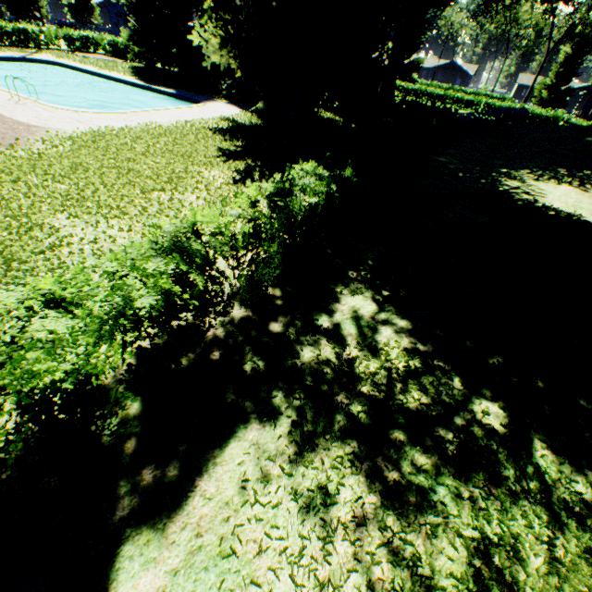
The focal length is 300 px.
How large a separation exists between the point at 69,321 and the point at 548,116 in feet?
170

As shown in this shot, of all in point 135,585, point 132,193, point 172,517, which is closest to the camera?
point 135,585

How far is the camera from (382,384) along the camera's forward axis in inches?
180

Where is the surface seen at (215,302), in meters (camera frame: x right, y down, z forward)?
(-1.19, 0.10, 4.39)

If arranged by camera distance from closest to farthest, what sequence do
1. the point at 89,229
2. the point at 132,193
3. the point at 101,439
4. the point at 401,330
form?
the point at 101,439
the point at 401,330
the point at 89,229
the point at 132,193

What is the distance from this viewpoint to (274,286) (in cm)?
634

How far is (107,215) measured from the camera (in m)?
7.46

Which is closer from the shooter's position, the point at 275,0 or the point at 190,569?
the point at 190,569

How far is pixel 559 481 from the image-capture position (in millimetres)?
3463

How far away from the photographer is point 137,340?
14.3ft

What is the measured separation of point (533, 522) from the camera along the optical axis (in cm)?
308

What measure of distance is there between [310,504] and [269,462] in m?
0.64

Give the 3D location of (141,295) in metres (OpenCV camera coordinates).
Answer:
(-1.69, -0.01, 3.23)

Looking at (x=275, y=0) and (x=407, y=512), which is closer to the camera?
(x=407, y=512)

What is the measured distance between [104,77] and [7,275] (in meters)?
28.8

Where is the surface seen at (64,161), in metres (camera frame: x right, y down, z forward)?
(-7.60, -4.42, 9.71)

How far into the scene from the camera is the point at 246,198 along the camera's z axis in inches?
213

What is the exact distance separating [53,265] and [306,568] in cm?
662

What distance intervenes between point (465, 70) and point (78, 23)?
305 ft

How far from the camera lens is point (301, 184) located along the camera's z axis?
6094 mm

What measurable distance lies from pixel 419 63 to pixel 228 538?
7858cm

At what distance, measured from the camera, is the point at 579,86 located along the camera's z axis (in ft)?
243

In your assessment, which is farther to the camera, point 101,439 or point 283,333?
point 283,333
